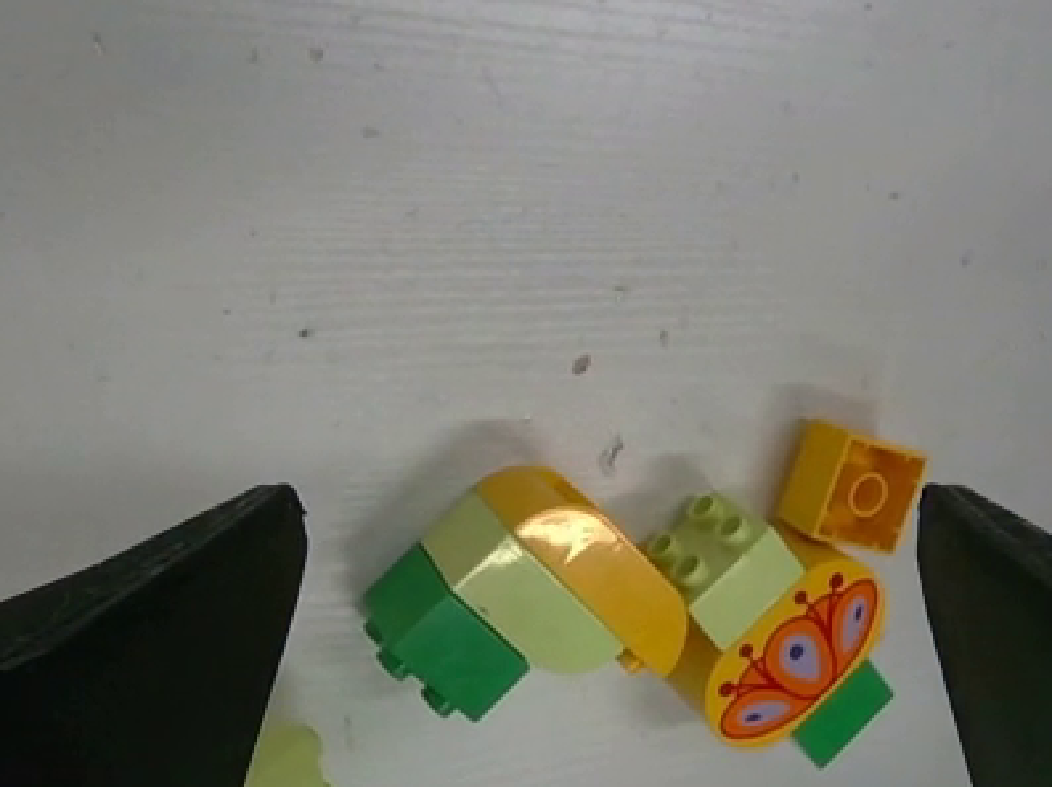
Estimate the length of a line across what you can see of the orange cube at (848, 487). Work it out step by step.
Real span: about 3.3 cm
Opposite edges: (830, 542), (867, 434)
Span in the image = sqrt((867 - 830)^2 + (542 - 434)^2) = 114 px
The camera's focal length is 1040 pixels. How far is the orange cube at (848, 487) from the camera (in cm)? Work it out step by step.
Distance = focal length * real span / span in the image = 1040 * 3.3 / 114 = 30.1 cm
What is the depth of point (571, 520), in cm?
24.8
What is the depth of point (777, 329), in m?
0.298
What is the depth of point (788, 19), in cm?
27.6
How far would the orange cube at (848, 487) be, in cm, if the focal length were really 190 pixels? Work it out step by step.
Distance = focal length * real span / span in the image = 190 * 3.3 / 114 = 5.5 cm
